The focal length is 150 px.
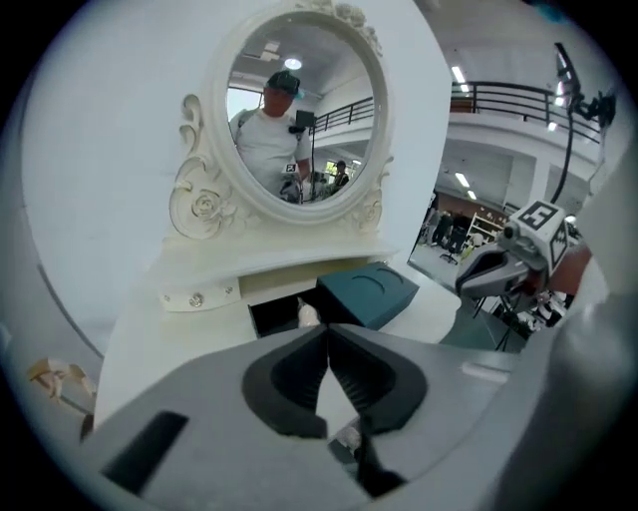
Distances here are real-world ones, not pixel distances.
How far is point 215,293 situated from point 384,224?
0.66m

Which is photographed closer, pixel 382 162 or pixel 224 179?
pixel 224 179

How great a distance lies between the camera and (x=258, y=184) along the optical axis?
0.31 m

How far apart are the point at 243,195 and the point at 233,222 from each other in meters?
0.07

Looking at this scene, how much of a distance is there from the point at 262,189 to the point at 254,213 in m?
0.06

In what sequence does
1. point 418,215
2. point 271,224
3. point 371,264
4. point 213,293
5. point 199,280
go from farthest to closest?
point 418,215
point 371,264
point 271,224
point 213,293
point 199,280

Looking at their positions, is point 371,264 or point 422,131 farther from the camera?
point 422,131

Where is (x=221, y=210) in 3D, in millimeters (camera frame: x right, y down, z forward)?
(-229, -101, 294)

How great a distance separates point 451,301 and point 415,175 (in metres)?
0.61

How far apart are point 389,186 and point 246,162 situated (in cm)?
51.1

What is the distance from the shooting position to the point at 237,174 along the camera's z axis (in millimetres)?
272

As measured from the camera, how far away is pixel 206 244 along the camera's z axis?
300 millimetres

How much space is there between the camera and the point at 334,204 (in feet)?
1.48

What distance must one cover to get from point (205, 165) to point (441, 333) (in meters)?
0.69

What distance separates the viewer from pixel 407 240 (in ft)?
2.95

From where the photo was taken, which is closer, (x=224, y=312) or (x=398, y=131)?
(x=224, y=312)

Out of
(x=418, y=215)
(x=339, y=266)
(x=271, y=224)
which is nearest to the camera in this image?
(x=271, y=224)

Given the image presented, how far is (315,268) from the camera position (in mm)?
490

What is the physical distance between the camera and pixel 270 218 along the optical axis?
1.194 feet

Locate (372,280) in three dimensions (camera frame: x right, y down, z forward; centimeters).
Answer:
(12.2, 6.6, 36.1)

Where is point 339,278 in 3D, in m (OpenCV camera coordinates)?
(0.037, 0.056, 0.342)

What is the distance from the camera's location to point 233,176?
10.61 inches

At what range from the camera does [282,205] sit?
1.192 feet
